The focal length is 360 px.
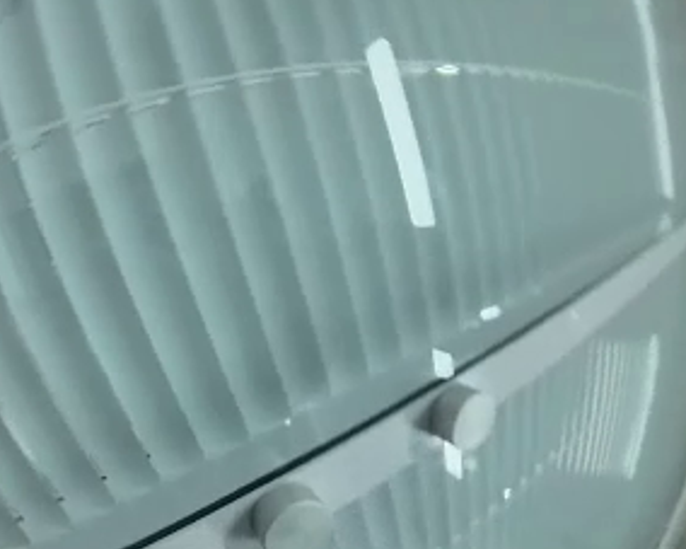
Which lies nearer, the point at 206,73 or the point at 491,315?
the point at 206,73

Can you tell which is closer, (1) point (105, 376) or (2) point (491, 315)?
(1) point (105, 376)

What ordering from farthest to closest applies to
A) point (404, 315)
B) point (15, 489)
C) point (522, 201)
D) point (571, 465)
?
point (571, 465) > point (522, 201) > point (404, 315) > point (15, 489)

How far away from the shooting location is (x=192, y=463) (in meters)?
0.14

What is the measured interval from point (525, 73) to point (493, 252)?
0.439 feet

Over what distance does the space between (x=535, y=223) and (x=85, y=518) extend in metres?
0.32

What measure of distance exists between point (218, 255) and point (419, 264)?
10.9 cm

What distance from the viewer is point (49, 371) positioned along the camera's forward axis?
0.11m

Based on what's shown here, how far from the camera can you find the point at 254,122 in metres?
0.15

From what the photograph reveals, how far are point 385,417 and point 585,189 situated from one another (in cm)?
27.5

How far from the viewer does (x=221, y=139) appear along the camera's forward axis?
5.80 inches

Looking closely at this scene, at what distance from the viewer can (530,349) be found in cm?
21.0

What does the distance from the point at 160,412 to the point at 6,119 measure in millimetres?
134

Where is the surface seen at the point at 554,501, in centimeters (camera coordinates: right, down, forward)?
(25.7, 24.3, 34.8)

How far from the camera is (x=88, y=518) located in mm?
108

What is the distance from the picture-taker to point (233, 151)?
0.15 m

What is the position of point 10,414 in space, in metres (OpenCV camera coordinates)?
(-0.132, 0.049, 0.101)

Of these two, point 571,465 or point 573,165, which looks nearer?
point 573,165

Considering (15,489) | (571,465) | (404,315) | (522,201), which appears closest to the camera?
(15,489)

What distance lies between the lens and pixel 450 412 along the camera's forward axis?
16.1 cm

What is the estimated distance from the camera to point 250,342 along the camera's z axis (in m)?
0.16

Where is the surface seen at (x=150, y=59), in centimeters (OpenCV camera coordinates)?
(-7.2, -9.1, 13.1)

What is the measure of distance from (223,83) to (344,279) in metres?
0.10
